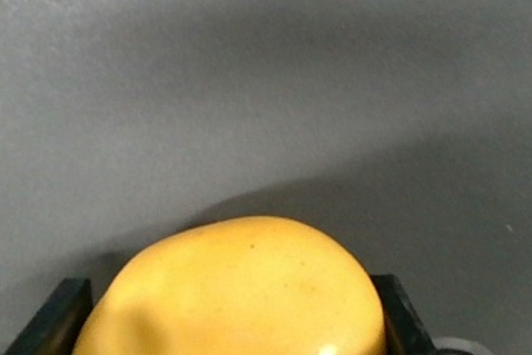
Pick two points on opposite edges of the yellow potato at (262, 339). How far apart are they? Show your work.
Real size ≈ 6.9 cm
Edges: (77, 339), (386, 339)
Apparent size = 386 − 77 = 309 px
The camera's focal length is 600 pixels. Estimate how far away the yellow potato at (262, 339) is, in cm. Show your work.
Distance from the camera = focal length × real size / apparent size = 600 × 6.9 / 309 = 13.4 cm
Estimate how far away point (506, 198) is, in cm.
16.9
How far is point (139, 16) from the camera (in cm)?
15.5
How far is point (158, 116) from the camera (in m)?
0.161
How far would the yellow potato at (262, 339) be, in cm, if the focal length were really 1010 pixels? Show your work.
Distance from the camera = focal length × real size / apparent size = 1010 × 6.9 / 309 = 22.6 cm
